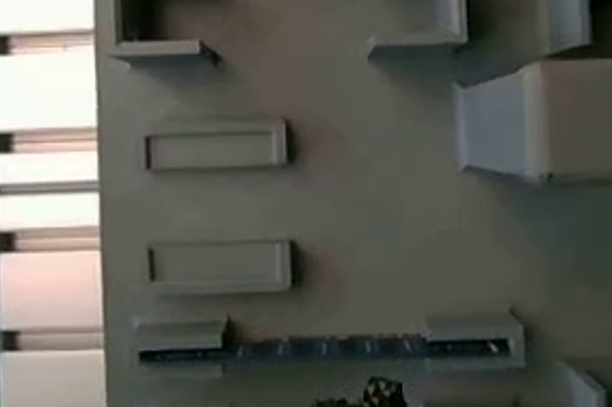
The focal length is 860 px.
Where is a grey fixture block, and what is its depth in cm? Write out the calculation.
Pixel: (565, 122)
Edges: (549, 62), (553, 183)
Apparent size = sqrt((553 - 549)^2 + (183 - 62)^2) = 121 px
Actual size: about 2.8 cm
Depth = focal length * actual size / apparent size = 860 * 2.8 / 121 = 19.9 cm
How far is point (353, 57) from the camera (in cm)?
33.9
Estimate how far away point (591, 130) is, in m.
0.20
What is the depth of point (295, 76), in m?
0.34
